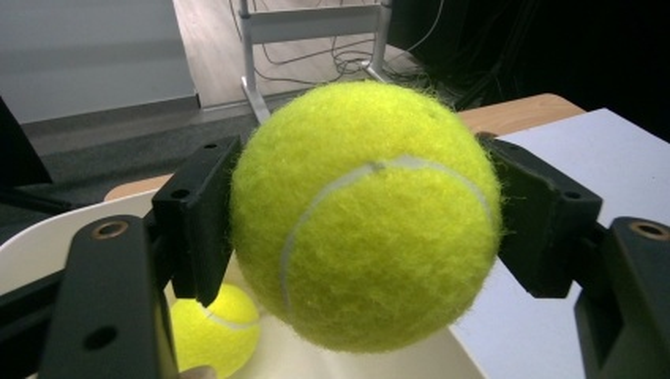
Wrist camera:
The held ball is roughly 5.6 cm across.
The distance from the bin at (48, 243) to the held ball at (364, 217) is 20.2 cm.
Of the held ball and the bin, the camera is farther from the bin.
